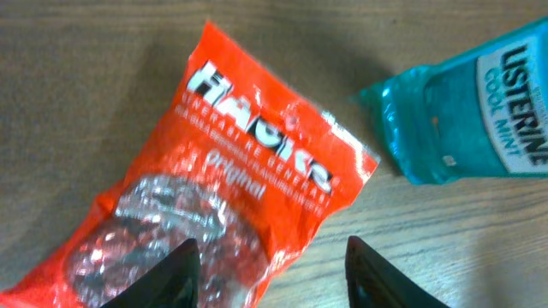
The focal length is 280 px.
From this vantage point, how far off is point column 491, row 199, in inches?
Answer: Depth: 8.8in.
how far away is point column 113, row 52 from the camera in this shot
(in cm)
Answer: The camera is 15.7cm from point column 113, row 52.
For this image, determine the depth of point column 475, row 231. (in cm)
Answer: 21.6cm from the camera.
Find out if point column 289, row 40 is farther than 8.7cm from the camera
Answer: Yes.
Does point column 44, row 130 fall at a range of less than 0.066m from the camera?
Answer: No.
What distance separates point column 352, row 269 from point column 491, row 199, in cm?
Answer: It comes to 20.3cm.
